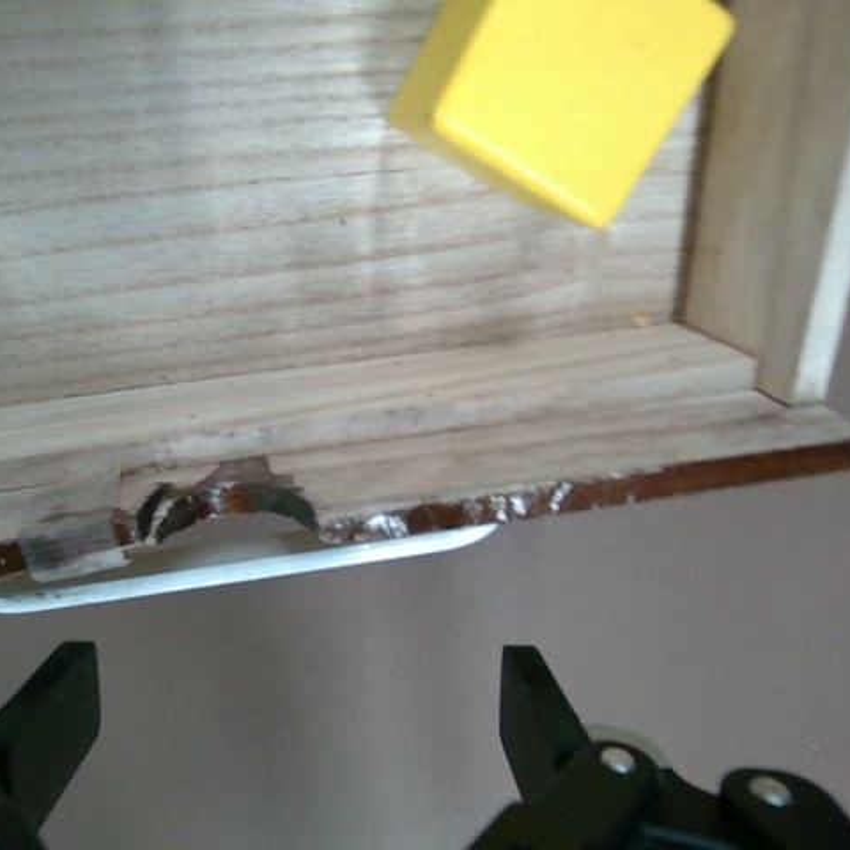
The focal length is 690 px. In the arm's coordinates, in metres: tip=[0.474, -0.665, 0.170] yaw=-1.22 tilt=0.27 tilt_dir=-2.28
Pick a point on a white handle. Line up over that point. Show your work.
White handle: pixel (227, 572)
Spot straight below the gripper: (281, 577)
Error right in the image: about -0.017 m
Error up in the image: about 0.002 m
Image right, in the arm's axes = (cos(yaw), sin(yaw)) = (cos(-1.22), sin(-1.22)) = (0.344, -0.939)
Image up, in the arm's axes = (-sin(yaw), cos(yaw)) = (0.939, 0.344)
Move = error right * image right + error up * image up = -0.017 * (0.344, -0.939) + 0.002 * (0.939, 0.344) = (-0.004, 0.017) m
Goal = tip + move = (0.474, -0.665) + (-0.004, 0.017) = (0.470, -0.648) m
Distance to move = sqrt((-0.004)^2 + 0.017^2) = 0.017 m
Lined up already (within 0.02 m)? 0.017 < 0.02, so yes
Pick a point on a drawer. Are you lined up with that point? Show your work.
Drawer: pixel (121, 232)
Spot straight below the gripper: (281, 577)
Error right in the image: about -0.038 m
Error up in the image: about 0.105 m
Image right, in the arm's axes = (cos(yaw), sin(yaw)) = (cos(-1.22), sin(-1.22)) = (0.344, -0.939)
Image up, in the arm's axes = (-sin(yaw), cos(yaw)) = (0.939, 0.344)
Move = error right * image right + error up * image up = -0.038 * (0.344, -0.939) + 0.105 * (0.939, 0.344) = (0.086, 0.072) m
Goal = tip + move = (0.474, -0.665) + (0.086, 0.072) = (0.560, -0.593) m
Distance to move = sqrt(0.086^2 + 0.072^2) = 0.112 m
Lined up (within 0.02 m)? 0.112 >= 0.02, so no
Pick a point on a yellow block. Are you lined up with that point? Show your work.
Yellow block: pixel (564, 100)
Spot straight below the gripper: (281, 577)
Error right in the image: about 0.063 m
Error up in the image: about 0.130 m
Image right, in the arm's axes = (cos(yaw), sin(yaw)) = (cos(-1.22), sin(-1.22)) = (0.344, -0.939)
Image up, in the arm's axes = (-sin(yaw), cos(yaw)) = (0.939, 0.344)
Move = error right * image right + error up * image up = 0.063 * (0.344, -0.939) + 0.130 * (0.939, 0.344) = (0.144, -0.014) m
Goal = tip + move = (0.474, -0.665) + (0.144, -0.014) = (0.618, -0.679) m
Distance to move = sqrt(0.144^2 + (-0.014)^2) = 0.145 m
Lined up (within 0.02 m)? 0.145 >= 0.02, so no
